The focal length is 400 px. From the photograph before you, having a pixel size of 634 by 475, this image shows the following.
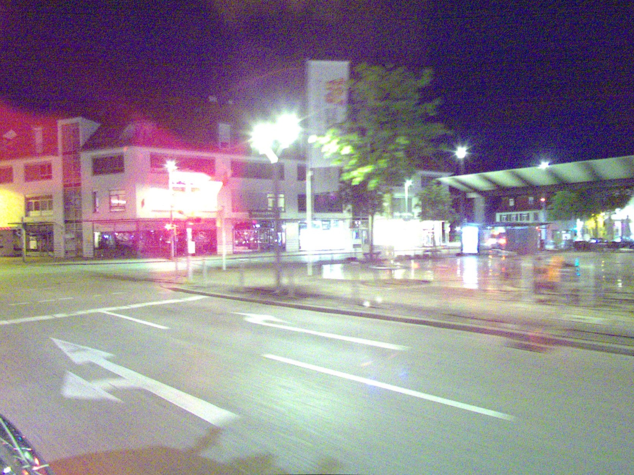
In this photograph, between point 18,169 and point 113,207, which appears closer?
point 113,207

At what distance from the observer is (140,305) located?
10.3m

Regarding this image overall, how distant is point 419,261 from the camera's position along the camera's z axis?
25.6m

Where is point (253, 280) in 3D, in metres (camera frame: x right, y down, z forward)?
(-2.35, 1.56, 14.83)

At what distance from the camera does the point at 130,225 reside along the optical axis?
36.9 metres

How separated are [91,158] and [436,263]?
33.7m

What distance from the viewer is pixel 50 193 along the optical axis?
4030 cm

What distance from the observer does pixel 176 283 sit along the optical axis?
15830mm

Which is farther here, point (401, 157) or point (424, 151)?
point (424, 151)

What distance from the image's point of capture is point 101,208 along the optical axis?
37972 millimetres

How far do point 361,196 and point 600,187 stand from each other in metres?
16.9

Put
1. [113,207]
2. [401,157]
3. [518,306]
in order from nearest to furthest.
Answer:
1. [518,306]
2. [401,157]
3. [113,207]

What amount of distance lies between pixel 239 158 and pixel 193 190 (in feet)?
18.9

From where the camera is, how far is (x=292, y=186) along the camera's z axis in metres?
44.4

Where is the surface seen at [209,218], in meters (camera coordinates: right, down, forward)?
(-10.73, -1.85, 39.78)

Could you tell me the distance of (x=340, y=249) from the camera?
159 feet

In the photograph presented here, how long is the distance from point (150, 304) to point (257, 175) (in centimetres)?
3342

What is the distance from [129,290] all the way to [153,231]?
25100 mm

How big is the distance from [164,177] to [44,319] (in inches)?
1239

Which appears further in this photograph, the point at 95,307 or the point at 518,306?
the point at 95,307

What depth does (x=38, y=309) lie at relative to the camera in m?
9.96

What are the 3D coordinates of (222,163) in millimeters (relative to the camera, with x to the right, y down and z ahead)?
(-9636, -7336, 40486)

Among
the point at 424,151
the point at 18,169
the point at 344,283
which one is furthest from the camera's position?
the point at 18,169
